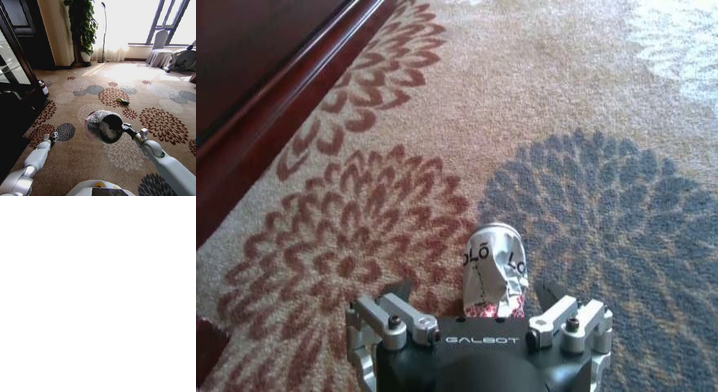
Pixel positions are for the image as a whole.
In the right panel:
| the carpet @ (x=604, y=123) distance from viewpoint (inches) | 14 |
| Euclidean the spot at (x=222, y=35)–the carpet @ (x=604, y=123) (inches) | 21 |
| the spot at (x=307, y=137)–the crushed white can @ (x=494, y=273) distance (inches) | 15 |
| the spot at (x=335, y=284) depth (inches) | 11 |
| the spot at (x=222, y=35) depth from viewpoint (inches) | 14 |
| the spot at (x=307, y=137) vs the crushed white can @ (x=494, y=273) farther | spot at (x=307, y=137) |
